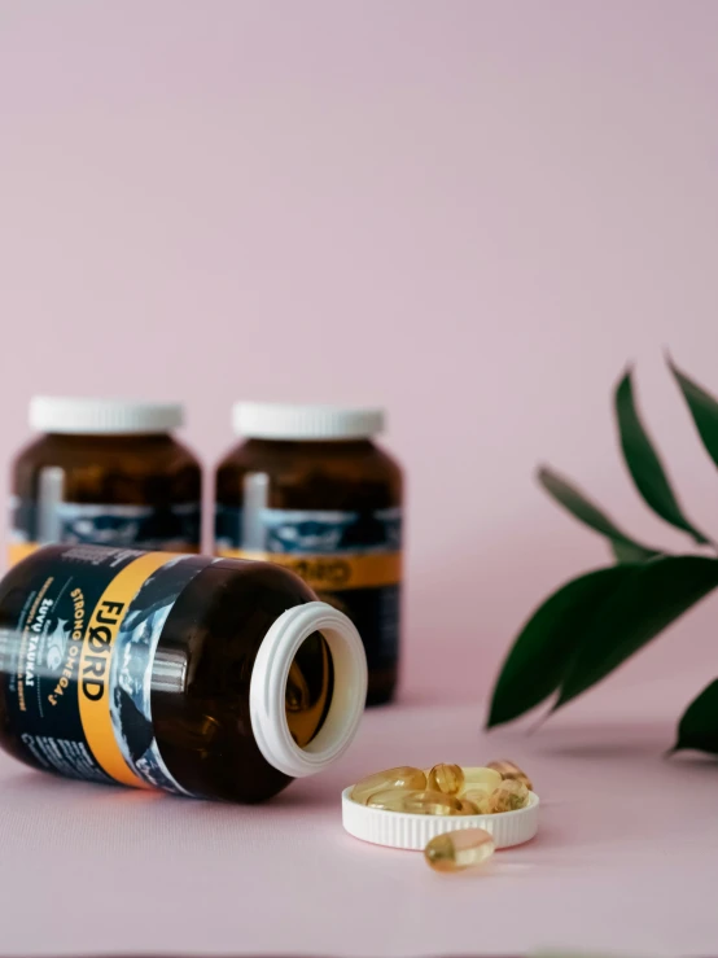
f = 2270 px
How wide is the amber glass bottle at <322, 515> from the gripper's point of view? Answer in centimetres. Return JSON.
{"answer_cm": 6.7}
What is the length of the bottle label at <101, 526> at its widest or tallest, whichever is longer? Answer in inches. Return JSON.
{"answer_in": 2.5}
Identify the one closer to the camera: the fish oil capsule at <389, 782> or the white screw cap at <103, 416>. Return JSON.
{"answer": "fish oil capsule"}
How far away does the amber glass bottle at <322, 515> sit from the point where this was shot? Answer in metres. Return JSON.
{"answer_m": 0.759}
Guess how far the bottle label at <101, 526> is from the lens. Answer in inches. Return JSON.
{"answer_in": 29.7}
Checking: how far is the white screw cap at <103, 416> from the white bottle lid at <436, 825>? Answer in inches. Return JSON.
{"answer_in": 8.8}
